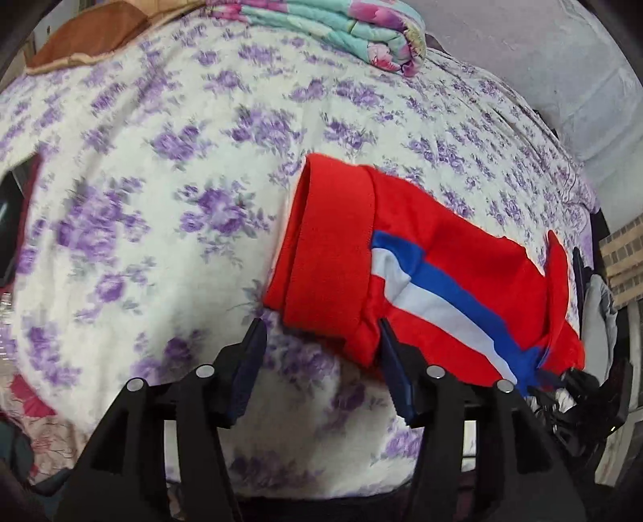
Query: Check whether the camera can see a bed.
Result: yes
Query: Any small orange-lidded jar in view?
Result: no
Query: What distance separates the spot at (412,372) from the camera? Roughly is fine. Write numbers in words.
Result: eight centimetres
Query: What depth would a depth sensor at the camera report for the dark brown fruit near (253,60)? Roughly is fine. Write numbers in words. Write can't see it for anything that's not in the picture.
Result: can't see it
